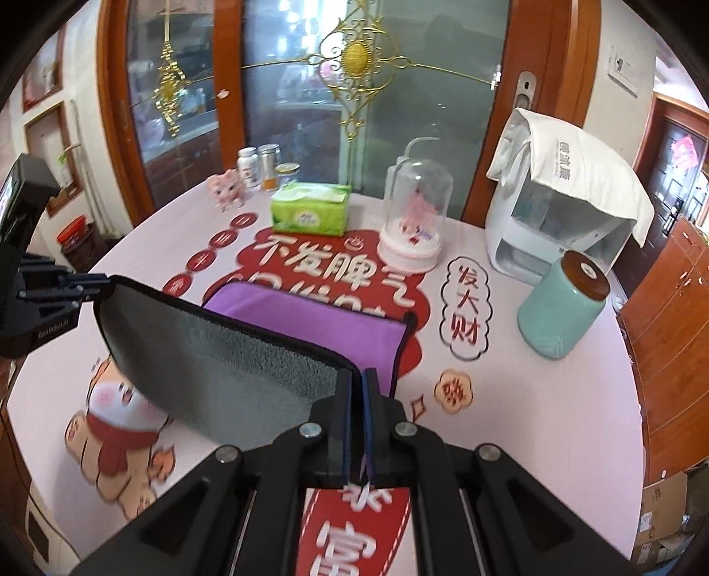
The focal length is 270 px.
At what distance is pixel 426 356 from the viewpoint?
0.330 m

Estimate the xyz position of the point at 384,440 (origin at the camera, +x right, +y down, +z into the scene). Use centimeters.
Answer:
(0.9, 4.1, 7.5)

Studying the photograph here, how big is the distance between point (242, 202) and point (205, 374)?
520mm

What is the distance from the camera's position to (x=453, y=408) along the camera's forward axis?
28.4 cm

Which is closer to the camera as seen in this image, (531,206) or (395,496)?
(395,496)

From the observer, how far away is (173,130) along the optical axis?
652 millimetres

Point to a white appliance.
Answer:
(545, 235)

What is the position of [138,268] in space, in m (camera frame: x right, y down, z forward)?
(-0.424, -0.071, 0.402)

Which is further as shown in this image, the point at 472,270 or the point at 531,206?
the point at 472,270

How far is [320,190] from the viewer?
0.465 meters

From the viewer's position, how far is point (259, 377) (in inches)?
5.61

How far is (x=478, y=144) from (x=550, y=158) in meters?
0.248

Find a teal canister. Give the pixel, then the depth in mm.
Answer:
(561, 310), 281 mm

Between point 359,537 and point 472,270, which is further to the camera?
point 472,270

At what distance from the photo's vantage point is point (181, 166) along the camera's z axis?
3.565 ft

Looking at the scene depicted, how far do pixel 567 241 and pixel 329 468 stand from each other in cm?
49.4

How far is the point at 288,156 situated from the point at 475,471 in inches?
29.54

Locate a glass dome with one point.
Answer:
(414, 217)

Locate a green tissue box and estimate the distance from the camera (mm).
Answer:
(310, 215), 452 mm

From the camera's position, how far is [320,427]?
7.8 centimetres

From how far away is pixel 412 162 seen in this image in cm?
34.9

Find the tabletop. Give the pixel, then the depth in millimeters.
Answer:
(510, 399), 292 millimeters
